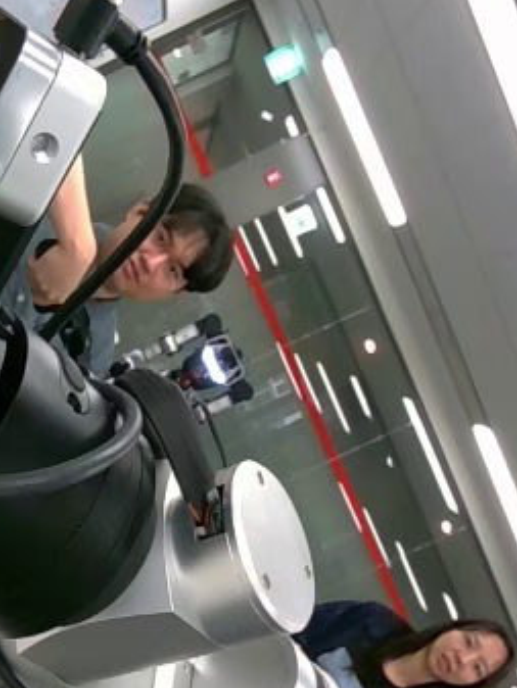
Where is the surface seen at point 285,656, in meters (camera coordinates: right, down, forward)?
(0.011, 0.125, 0.310)

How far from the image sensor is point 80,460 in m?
0.206

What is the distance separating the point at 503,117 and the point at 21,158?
3.678 meters

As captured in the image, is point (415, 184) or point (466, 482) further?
point (466, 482)

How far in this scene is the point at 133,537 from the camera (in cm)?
24.2

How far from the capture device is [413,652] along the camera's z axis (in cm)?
190.3

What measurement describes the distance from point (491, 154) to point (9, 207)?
12.674ft

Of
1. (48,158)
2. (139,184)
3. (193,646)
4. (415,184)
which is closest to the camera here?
(48,158)

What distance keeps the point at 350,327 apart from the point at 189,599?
584.4cm

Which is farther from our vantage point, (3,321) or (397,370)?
(397,370)

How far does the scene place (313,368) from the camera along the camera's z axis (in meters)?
6.028

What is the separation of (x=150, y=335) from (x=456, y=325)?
1.902 m

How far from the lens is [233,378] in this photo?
4.454 m

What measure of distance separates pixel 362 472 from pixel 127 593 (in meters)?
5.958

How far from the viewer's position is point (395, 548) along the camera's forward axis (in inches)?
241.12

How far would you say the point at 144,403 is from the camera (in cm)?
26.7

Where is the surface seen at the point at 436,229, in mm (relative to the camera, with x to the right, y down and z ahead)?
(1015, -645, 4821)

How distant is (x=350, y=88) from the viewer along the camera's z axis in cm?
513.7

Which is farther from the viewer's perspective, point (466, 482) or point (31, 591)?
point (466, 482)

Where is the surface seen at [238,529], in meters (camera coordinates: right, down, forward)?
(-0.007, 0.063, 0.265)

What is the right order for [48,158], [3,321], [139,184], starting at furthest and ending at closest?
[139,184]
[3,321]
[48,158]

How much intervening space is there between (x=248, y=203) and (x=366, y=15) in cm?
176.6

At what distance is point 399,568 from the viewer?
20.132 ft
